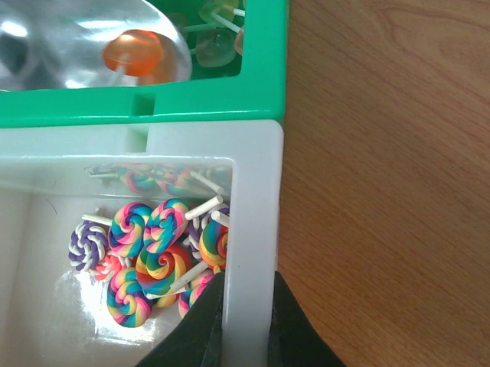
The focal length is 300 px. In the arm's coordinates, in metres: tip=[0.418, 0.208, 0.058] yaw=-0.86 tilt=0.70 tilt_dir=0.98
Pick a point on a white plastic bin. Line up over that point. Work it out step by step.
White plastic bin: at (57, 323)
Spot straight below the gripper: (248, 289)
Offset right in the image ≈ -0.110 m
Offset up in the image ≈ -0.025 m
Image right, in the arm's axes = (cos(yaw), sin(yaw)) = (cos(-0.86), sin(-0.86)) = (0.652, -0.758)
Image up, in the arm's axes = (-sin(yaw), cos(yaw)) = (0.758, 0.652)
Move = offset right · image right + offset up · image up = -0.110 · (0.652, -0.758) + (-0.025) · (0.758, 0.652) = (-0.091, 0.067) m
Goal = tip + move = (0.418, 0.208) + (-0.091, 0.067) = (0.327, 0.275) m
Length of the move = √((-0.091)² + 0.067²) = 0.113 m
Lined up before moving (within 0.02 m)? 0.113 ≥ 0.02, so no
